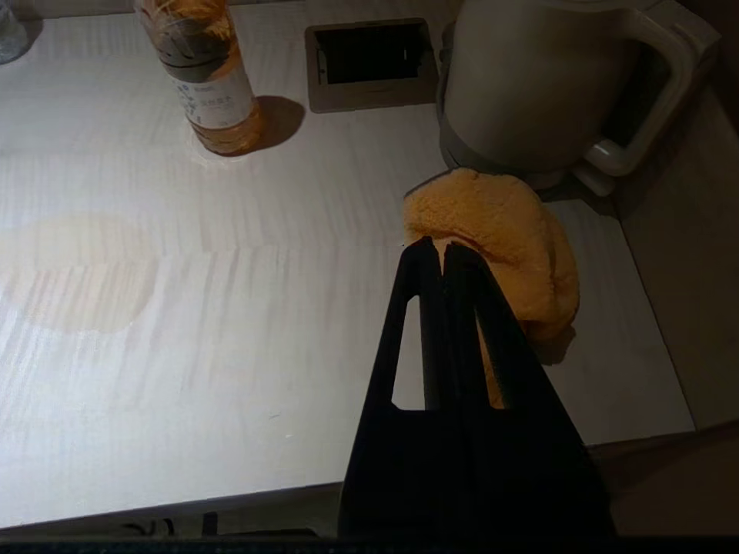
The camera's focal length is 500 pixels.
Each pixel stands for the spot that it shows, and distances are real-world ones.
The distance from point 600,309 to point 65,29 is 64 centimetres.
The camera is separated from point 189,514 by 37 centimetres.
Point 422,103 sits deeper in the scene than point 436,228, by 15 centimetres.
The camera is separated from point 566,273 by 35 centimetres.
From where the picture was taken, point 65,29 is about 58 centimetres away.
